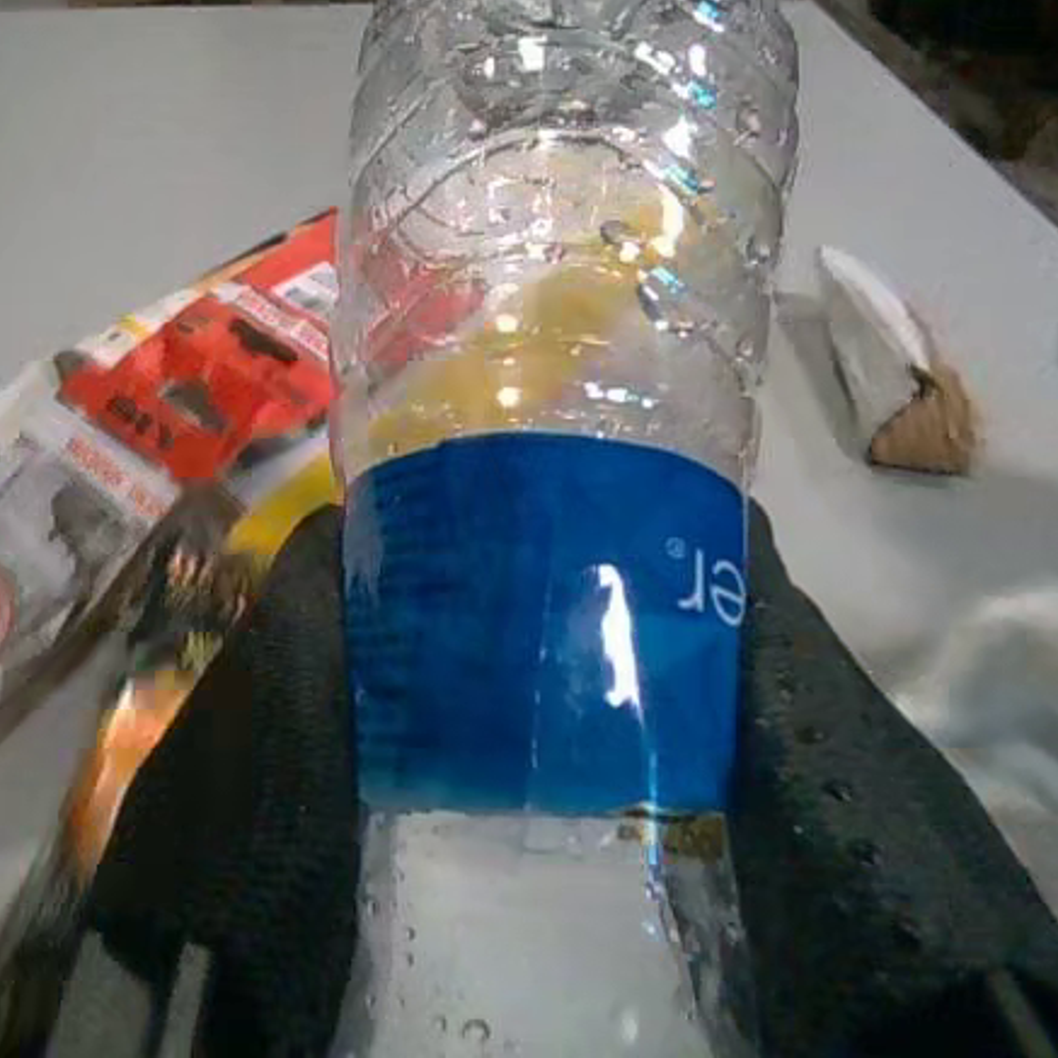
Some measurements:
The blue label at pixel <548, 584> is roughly 3 cm across.
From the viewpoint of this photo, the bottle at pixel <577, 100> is 9 cm away.
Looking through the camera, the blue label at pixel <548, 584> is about 6 cm away.
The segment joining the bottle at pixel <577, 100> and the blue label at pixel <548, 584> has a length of 5 cm.
